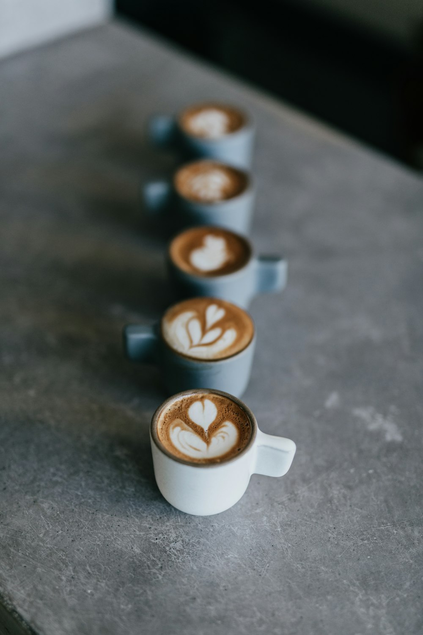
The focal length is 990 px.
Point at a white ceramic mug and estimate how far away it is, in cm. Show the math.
Pixel: (221, 475)
Opposite edges: (155, 479), (295, 449)
Size in pixels = √((295 − 155)² + (479 − 449)²) = 143 px
Real size ≈ 10.6 cm
Depth = focal length × real size / size in pixels = 990 × 10.6 / 143 = 73.4 cm
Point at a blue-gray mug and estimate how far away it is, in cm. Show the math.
Pixel: (196, 346)
Opposite edges: (124, 342), (254, 349)
Size in pixels = √((254 − 124)² + (349 − 342)²) = 130 px
Real size ≈ 10.8 cm
Depth = focal length × real size / size in pixels = 990 × 10.8 / 130 = 82.2 cm
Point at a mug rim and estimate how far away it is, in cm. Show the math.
Pixel: (204, 392)
Opposite edges: (149, 426), (257, 429)
Size in pixels = √((257 − 149)² + (429 − 426)²) = 108 px
Real size ≈ 8.1 cm
Depth = focal length × real size / size in pixels = 990 × 8.1 / 108 = 74.2 cm
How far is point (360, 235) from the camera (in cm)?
106.6
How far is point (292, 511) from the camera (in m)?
0.782
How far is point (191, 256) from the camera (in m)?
0.919
